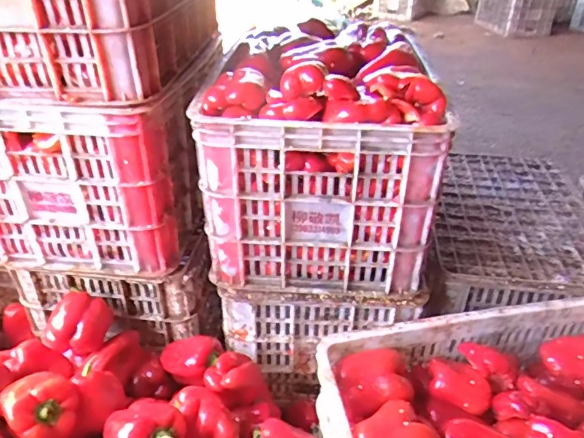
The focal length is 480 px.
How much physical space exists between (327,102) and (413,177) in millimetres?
152

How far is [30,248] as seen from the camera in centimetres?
79.3

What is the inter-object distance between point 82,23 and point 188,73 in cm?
21.5

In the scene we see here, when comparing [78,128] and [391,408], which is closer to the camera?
[391,408]

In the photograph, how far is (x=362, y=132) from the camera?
60.6 cm

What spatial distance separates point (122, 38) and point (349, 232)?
0.39 meters

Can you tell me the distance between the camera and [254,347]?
0.84 meters

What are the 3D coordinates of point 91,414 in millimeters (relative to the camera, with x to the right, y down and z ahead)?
(-276, 269, 667)

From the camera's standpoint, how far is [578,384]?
0.73 m

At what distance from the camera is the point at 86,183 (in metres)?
0.71

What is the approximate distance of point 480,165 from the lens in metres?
1.19

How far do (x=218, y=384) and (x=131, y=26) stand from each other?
1.686ft

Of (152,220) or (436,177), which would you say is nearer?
(436,177)

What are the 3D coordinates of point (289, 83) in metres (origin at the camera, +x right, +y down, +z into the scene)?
(-0.004, -0.177, 0.636)

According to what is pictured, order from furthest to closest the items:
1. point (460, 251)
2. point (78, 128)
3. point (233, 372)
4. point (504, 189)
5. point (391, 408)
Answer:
point (504, 189) > point (460, 251) > point (233, 372) > point (78, 128) > point (391, 408)

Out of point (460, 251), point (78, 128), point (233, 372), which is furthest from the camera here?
point (460, 251)

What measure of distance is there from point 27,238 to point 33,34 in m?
0.33

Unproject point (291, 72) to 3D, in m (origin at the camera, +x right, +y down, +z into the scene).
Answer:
(-0.001, -0.196, 0.647)

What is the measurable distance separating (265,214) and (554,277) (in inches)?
20.50

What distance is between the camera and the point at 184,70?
0.77m

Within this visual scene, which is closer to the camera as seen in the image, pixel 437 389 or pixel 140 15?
pixel 140 15

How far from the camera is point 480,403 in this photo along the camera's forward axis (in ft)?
2.20

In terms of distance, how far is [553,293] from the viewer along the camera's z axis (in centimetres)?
79.9
